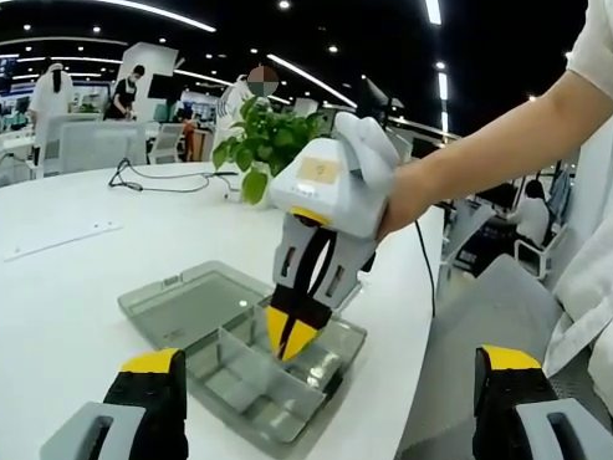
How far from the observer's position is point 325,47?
3.790 metres

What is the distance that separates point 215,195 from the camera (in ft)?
2.512

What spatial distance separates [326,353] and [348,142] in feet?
0.761

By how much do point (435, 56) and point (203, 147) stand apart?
4115 mm

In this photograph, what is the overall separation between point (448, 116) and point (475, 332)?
572.8 centimetres

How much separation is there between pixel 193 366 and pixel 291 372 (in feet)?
0.332

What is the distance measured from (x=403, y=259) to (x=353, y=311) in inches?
11.64

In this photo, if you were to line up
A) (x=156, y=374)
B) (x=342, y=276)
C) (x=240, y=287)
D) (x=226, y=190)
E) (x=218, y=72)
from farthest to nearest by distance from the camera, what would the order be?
(x=218, y=72) → (x=226, y=190) → (x=240, y=287) → (x=342, y=276) → (x=156, y=374)

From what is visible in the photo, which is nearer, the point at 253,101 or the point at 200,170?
the point at 253,101

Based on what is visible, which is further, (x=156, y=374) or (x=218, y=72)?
(x=218, y=72)

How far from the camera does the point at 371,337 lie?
32.0 centimetres

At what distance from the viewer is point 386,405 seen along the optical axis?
0.214m

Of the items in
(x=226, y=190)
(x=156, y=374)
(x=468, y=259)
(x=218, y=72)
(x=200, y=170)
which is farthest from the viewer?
(x=218, y=72)

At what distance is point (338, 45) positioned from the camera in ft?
11.908

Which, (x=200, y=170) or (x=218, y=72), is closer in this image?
(x=200, y=170)

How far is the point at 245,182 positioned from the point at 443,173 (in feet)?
1.778

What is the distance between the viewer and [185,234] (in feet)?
1.591

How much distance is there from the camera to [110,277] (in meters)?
0.295

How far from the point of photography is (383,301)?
0.412 m

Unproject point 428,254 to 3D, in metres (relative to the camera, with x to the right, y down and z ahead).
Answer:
(0.347, 0.068, 0.691)

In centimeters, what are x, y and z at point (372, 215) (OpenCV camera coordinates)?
(4.4, -1.0, 17.1)

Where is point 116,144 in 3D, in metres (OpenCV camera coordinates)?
(-0.836, -0.372, 0.877)

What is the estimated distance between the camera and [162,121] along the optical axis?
306.1 cm
